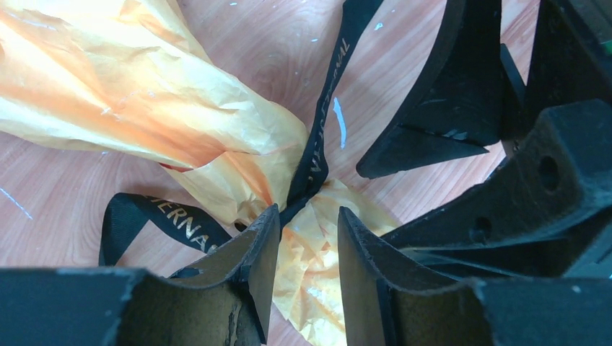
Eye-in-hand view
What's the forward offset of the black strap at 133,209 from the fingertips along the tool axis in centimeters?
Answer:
about 1.6 cm
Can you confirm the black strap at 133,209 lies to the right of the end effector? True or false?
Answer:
false
